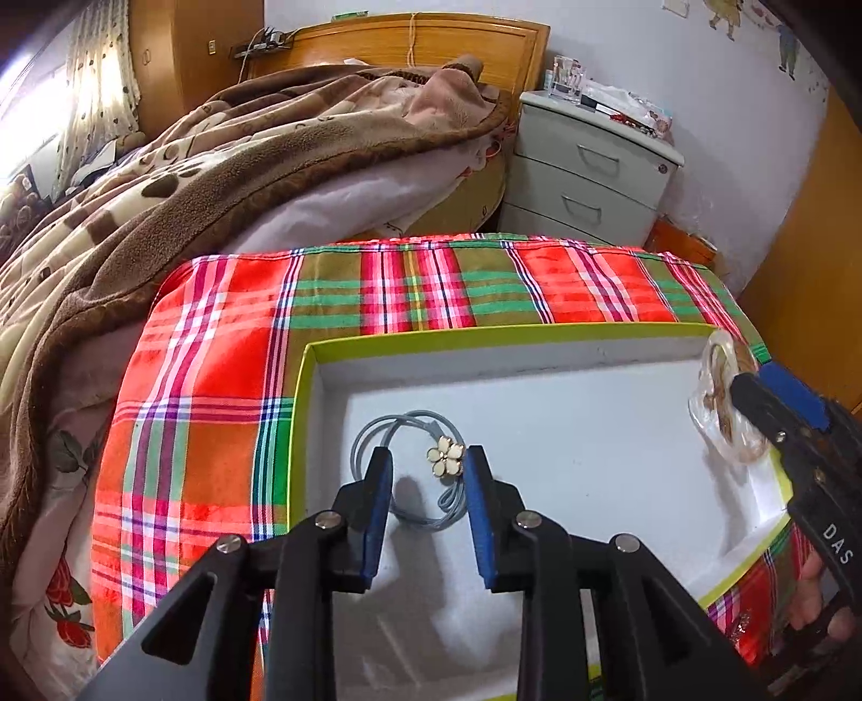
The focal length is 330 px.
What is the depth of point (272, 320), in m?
0.18
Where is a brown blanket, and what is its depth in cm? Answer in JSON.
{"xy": [172, 212], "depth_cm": 24.7}
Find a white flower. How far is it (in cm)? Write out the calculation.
Position in the image: (444, 458)
Opposite edges: (443, 476), (447, 436)
Apparent size = √((447 - 443)² + (476 - 436)²) = 40 px
Actual size ≈ 1.7 cm
Depth = focal length · actual size / apparent size = 330 · 1.7 / 40 = 14.0 cm
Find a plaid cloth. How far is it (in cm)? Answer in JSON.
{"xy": [195, 451], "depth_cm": 13.2}
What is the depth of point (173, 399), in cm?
14.3
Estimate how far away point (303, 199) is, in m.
0.33
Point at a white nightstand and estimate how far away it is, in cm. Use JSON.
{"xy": [585, 176], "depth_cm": 61.1}
